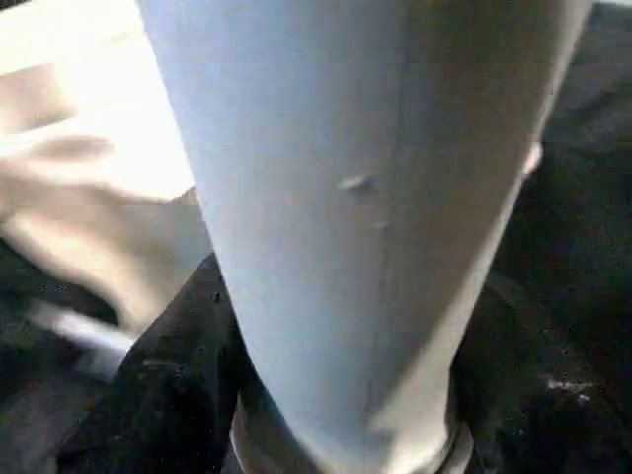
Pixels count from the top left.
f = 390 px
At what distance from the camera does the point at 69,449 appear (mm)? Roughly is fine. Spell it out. fifty-four millimetres
